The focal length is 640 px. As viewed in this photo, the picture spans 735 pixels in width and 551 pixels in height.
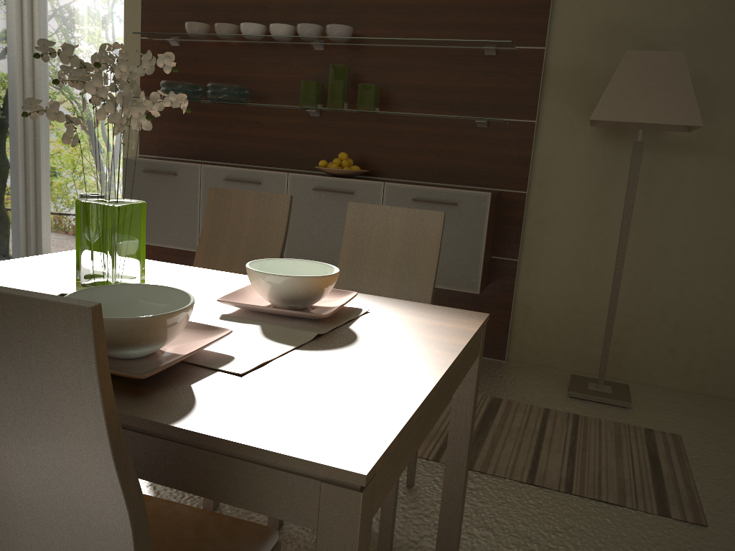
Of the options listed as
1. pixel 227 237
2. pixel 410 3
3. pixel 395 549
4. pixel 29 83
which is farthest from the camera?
pixel 29 83

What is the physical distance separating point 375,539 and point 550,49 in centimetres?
284

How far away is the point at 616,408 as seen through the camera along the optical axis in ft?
10.8

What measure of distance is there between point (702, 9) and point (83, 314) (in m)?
3.65

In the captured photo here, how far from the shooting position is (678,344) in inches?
142

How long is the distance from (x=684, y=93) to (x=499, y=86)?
3.42 ft

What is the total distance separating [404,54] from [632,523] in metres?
2.83

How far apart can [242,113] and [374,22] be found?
1.07 meters

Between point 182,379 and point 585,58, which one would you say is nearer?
point 182,379

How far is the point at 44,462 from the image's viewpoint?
78 cm

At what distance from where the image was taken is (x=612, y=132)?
3564 mm

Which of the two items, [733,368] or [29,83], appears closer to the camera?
[733,368]

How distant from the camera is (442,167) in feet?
12.7

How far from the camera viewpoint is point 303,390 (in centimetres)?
108

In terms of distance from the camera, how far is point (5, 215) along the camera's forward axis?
197 inches

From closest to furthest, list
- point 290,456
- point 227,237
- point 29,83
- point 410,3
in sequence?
1. point 290,456
2. point 227,237
3. point 410,3
4. point 29,83

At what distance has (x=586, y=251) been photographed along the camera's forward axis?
3.71 metres

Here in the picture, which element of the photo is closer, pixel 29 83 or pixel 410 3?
pixel 410 3

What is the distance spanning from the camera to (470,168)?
3822 mm

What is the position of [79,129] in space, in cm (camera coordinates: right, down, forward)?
(-224, -114, 495)

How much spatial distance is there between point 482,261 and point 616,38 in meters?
1.42

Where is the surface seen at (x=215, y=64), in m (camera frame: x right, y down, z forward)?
(-1.02, -1.42, 4.29)

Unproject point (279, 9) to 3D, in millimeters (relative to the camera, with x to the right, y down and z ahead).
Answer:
(-563, -1703, 4076)
